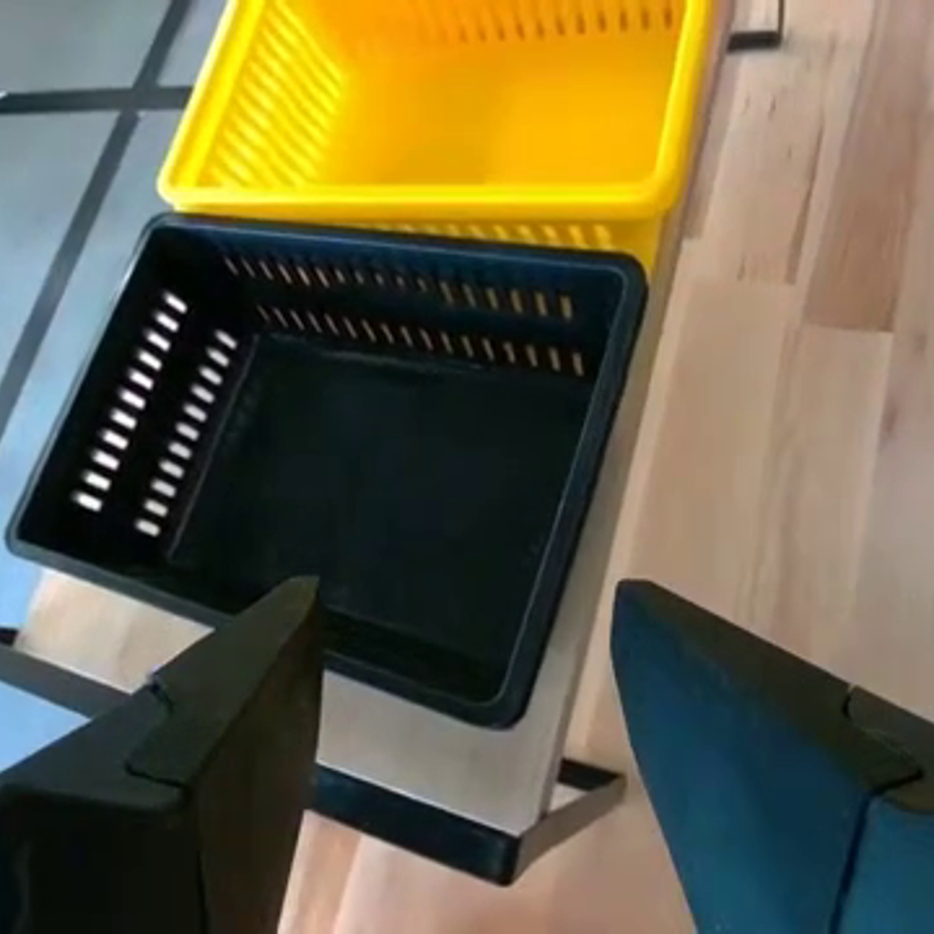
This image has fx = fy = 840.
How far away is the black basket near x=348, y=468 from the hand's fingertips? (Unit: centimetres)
Approximately 15.3 centimetres

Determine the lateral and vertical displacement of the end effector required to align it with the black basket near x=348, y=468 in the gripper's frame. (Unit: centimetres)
2.9 centimetres to the left and 3.1 centimetres down

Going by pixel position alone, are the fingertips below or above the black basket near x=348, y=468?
Below

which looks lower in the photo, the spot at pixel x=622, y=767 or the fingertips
The spot at pixel x=622, y=767

